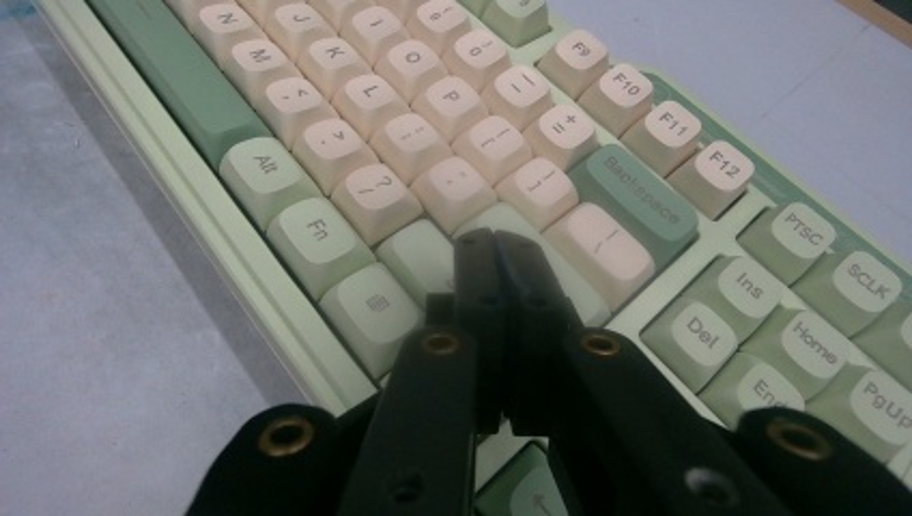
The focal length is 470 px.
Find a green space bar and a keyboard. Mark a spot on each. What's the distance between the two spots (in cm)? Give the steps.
Green space bar: pixel (209, 110), depth: about 12.3 cm
Keyboard: pixel (353, 130), depth: about 13.2 cm
Offset across the image: about 3.6 cm
Depth offset = 13.2 - 12.3 = 0.9 cm
Total distance = sqrt(offset across the image^2 + depth offset^2) = sqrt(3.6^2 + 0.9^2) = 3.7 cm
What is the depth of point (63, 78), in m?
0.154
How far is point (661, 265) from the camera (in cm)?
12.5
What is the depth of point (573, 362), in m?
0.068
